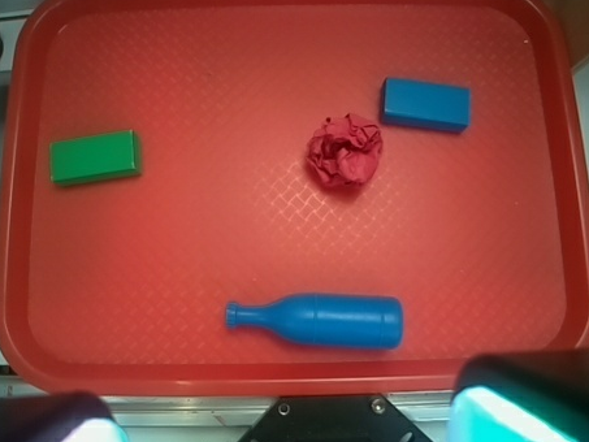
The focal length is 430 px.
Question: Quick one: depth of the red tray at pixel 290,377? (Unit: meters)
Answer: approx. 0.267 m

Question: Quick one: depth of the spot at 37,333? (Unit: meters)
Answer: approx. 0.283 m

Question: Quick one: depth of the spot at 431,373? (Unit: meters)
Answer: approx. 0.268 m

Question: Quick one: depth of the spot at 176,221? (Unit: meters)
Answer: approx. 0.298 m

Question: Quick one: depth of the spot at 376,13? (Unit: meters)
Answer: approx. 0.325 m

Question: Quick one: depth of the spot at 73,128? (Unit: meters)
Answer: approx. 0.310 m

